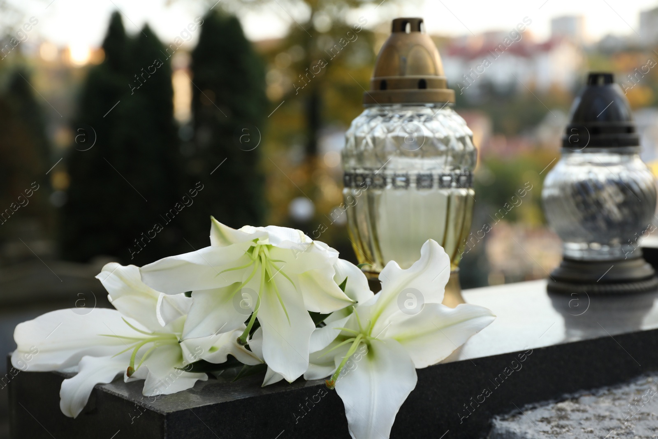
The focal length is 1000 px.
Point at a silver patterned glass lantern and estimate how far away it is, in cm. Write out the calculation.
Pixel: (409, 160)
Opposite edges: (405, 17), (445, 302)
Size in the image = √((445 - 405)² + (302 - 17)²) = 288 px
True size ≈ 27.4 cm
Depth = focal length × true size / size in the image = 1000 × 27.4 / 288 = 95.1 cm
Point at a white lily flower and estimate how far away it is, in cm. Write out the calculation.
Pixel: (122, 342)
Opposite edges: (18, 345), (253, 353)
Size in the image = √((253 - 18)² + (353 - 345)²) = 235 px
True size ≈ 18.5 cm
Depth = focal length × true size / size in the image = 1000 × 18.5 / 235 = 78.7 cm
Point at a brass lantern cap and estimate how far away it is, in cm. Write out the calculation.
Pixel: (408, 68)
Opposite edges: (406, 103), (411, 17)
Size in the image = √((411 - 406)² + (103 - 17)²) = 86 px
True size ≈ 8.2 cm
Depth = focal length × true size / size in the image = 1000 × 8.2 / 86 = 95.3 cm
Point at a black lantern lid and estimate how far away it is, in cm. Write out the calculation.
Pixel: (601, 116)
Opposite edges: (594, 147), (609, 73)
Size in the image = √((609 - 594)² + (147 - 73)²) = 76 px
True size ≈ 8.4 cm
Depth = focal length × true size / size in the image = 1000 × 8.4 / 76 = 110.5 cm
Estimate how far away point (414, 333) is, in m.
0.772
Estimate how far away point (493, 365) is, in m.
0.876
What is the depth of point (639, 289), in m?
1.123
